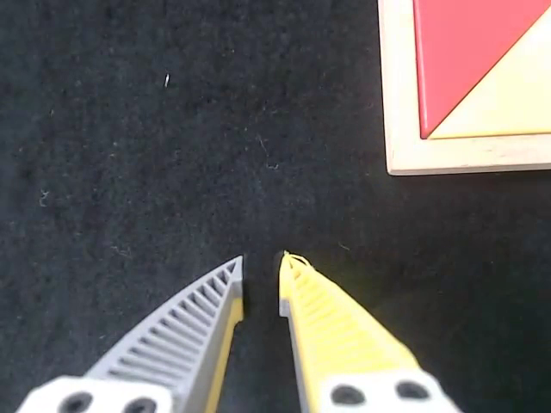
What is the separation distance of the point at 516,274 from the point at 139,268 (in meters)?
0.127

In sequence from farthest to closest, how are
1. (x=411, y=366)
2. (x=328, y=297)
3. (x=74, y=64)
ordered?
(x=74, y=64)
(x=328, y=297)
(x=411, y=366)

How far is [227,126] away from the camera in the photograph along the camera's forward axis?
0.464 ft

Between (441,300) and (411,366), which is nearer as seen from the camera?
(411,366)

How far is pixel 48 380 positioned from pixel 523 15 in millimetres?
207

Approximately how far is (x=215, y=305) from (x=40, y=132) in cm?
9.9

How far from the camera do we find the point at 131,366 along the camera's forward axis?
0.268 feet

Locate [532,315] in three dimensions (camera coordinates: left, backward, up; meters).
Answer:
(-0.086, -0.127, -0.037)

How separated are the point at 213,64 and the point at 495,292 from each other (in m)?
0.125

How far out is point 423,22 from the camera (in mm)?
137

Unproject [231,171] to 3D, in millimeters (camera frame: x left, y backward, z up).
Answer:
(13, -139, 11)

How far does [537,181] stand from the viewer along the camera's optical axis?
131mm

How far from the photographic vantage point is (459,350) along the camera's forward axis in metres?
0.127

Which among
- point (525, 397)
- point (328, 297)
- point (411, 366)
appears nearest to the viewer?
point (411, 366)

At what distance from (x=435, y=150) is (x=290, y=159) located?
1.92 inches

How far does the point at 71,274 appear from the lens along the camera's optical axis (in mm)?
140

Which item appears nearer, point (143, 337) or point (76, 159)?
point (143, 337)

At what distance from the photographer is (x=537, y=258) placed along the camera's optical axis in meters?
0.129

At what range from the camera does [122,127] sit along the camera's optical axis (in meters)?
0.145

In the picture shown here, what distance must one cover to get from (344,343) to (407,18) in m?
0.113

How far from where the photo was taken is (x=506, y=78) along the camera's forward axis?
134 millimetres

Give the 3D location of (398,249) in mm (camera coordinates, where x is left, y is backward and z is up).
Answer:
(-44, -132, -16)

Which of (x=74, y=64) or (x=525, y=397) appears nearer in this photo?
(x=525, y=397)
